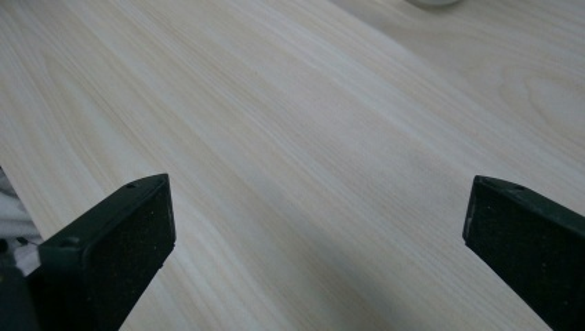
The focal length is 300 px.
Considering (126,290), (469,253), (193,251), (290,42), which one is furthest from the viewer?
(290,42)

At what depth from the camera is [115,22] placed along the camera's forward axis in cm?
23.7

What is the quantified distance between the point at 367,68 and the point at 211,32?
11.6cm

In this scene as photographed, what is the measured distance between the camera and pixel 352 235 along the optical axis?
0.153m

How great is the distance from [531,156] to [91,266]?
190 mm

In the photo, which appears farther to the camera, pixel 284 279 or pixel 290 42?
pixel 290 42

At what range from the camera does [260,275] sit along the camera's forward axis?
153 millimetres

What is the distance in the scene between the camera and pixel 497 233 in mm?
80

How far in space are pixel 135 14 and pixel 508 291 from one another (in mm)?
302

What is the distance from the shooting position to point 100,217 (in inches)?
2.56

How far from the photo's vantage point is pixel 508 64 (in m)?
0.173

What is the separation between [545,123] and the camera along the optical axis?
15.8 cm

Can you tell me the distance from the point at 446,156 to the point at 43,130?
0.265 meters

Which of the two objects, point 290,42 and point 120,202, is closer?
point 120,202

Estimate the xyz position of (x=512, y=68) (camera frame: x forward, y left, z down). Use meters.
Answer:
(0.171, -0.128, -0.057)

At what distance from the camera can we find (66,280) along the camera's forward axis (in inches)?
2.15

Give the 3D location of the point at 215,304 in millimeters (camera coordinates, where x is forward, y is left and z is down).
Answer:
(152, 38, 70)

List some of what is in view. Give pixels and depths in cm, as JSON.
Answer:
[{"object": "table", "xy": [290, 138], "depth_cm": 17.8}]
